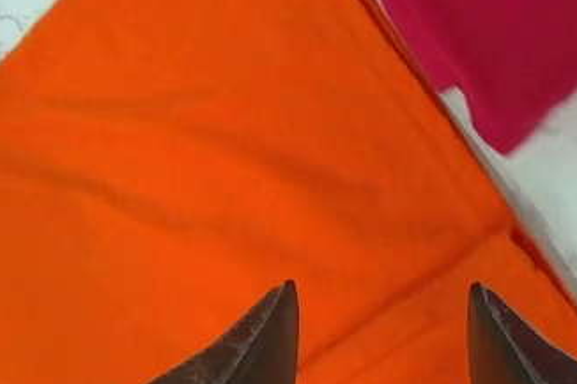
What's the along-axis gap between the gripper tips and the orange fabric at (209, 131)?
17.2 cm
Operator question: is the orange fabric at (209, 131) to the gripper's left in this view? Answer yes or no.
Yes
